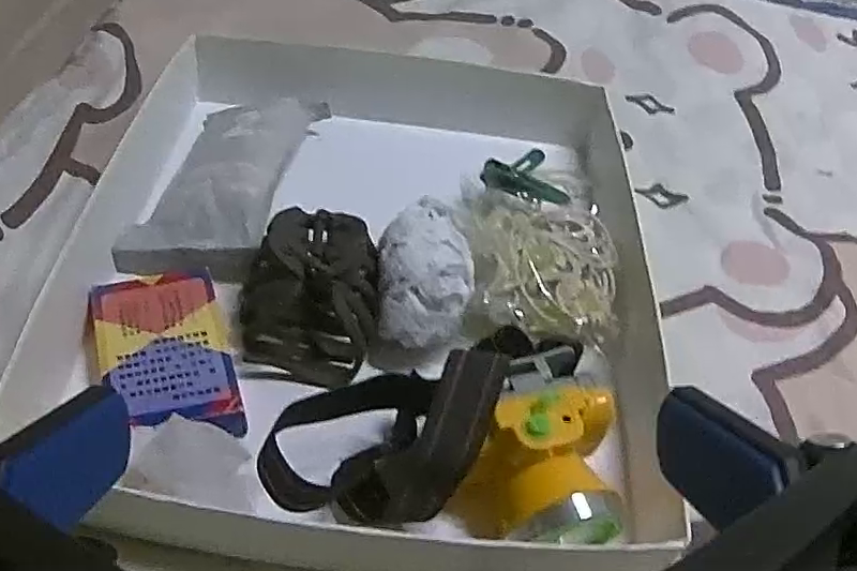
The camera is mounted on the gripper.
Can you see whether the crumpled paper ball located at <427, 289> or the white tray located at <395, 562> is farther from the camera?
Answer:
The crumpled paper ball.
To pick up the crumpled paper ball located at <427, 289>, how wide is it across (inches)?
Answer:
1.7 inches.
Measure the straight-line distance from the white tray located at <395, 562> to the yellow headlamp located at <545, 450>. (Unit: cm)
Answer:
7.0 centimeters.
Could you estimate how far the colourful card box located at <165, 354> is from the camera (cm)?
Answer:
34.4 centimeters.
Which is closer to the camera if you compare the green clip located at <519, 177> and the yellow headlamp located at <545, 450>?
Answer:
The yellow headlamp.
